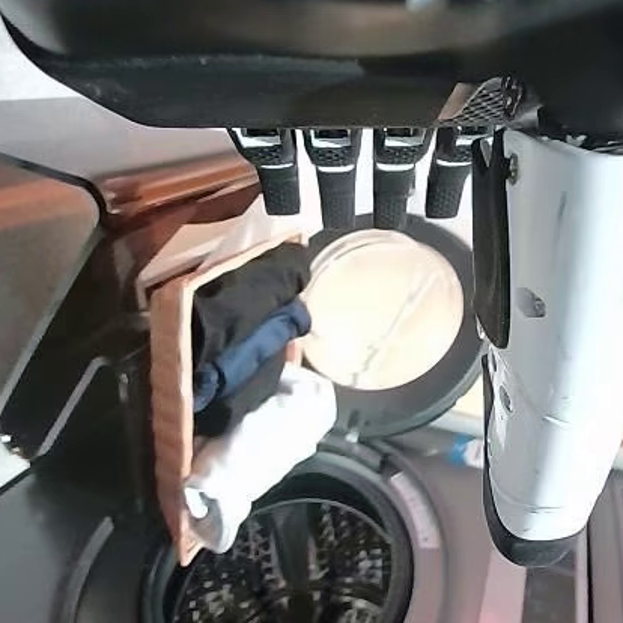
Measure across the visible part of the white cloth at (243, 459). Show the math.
True span ≈ 23.6 cm
Endpoints: (193, 516), (318, 375)
Span in the image = sqrt((318 - 193)^2 + (516 - 375)^2) = 188 px
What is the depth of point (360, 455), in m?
0.702
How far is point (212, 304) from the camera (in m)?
0.481
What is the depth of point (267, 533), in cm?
76.0
